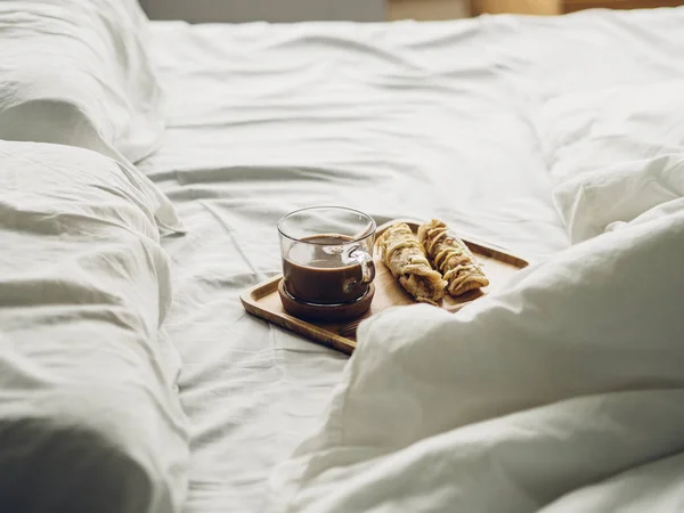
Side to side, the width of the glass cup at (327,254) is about 0.088 meters.
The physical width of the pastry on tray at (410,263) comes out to 0.035 meters.
